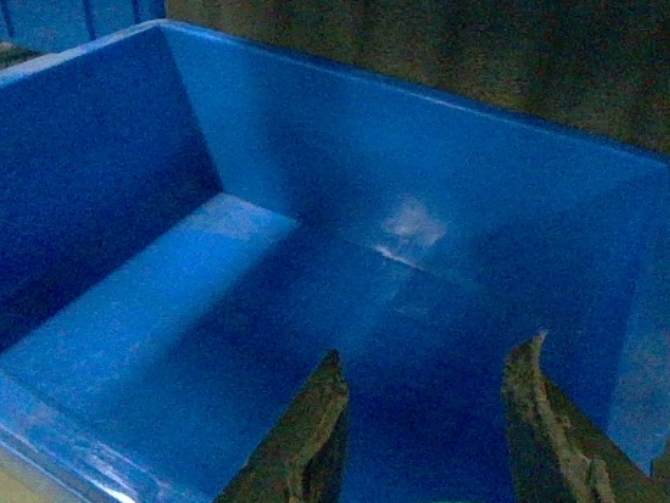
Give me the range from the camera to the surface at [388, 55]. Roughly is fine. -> roughly 45 centimeters
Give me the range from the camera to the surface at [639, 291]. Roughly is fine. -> roughly 28 centimeters
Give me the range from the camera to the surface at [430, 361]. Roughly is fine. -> roughly 45 centimeters
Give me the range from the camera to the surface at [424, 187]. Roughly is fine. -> roughly 47 centimeters
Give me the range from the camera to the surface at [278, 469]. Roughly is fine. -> roughly 7 centimeters
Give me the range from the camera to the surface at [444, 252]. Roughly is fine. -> roughly 50 centimeters
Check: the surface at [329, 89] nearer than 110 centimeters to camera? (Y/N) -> Y
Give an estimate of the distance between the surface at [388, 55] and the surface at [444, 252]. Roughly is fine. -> roughly 17 centimeters
